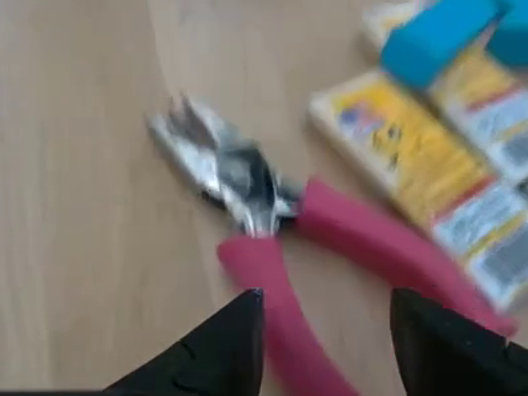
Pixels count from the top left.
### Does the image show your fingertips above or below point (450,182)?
below

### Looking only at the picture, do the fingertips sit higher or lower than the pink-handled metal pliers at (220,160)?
lower

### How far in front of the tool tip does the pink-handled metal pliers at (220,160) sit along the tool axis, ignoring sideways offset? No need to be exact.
2 inches

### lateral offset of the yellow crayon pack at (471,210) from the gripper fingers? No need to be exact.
2 inches right

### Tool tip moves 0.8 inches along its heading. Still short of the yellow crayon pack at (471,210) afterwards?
yes

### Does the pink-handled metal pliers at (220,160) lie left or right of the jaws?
left

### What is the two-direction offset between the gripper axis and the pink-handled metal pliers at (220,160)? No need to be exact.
1 inch left; 1 inch up

